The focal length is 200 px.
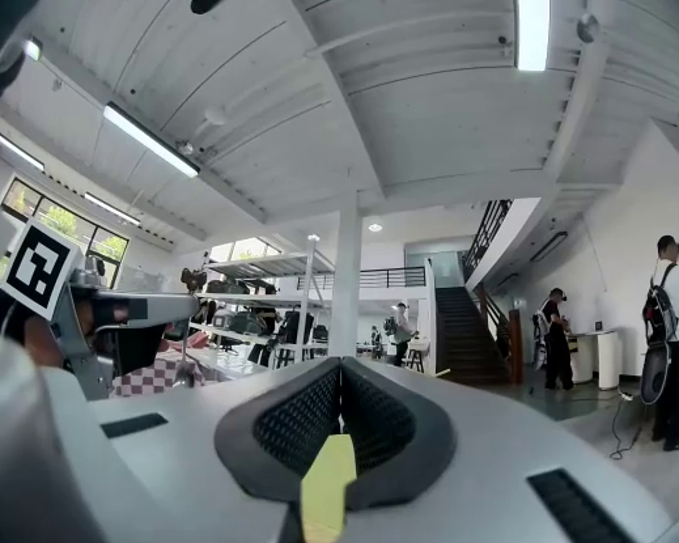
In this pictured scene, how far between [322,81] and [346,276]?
1.709 m

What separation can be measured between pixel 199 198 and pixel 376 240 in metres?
7.048

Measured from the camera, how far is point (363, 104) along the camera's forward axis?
132.2 cm

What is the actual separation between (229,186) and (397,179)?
2213 mm

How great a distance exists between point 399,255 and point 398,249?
300mm

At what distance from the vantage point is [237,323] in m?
2.042

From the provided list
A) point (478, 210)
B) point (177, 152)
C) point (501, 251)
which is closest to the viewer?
point (177, 152)

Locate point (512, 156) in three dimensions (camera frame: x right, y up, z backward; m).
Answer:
(1.810, 1.200, -1.475)

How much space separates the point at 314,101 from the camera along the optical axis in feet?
4.356

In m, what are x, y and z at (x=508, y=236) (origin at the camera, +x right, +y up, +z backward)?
(2.830, 0.576, -2.673)

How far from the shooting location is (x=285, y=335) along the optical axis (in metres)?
1.572

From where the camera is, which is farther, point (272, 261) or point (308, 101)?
point (272, 261)

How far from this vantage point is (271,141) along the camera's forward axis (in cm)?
174.8

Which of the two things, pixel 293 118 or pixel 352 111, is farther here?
pixel 293 118

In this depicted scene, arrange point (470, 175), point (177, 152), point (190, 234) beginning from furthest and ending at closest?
point (190, 234) → point (470, 175) → point (177, 152)

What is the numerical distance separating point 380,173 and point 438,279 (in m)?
6.694

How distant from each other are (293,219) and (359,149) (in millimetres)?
1438

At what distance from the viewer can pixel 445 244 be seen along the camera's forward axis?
7720 millimetres

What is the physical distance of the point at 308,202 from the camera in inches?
106.62

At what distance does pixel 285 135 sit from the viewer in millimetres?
1671

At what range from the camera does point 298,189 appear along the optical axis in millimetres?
2443

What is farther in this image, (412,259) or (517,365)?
(412,259)

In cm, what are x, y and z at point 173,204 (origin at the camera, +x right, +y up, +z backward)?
(-294.5, 115.4, -280.7)
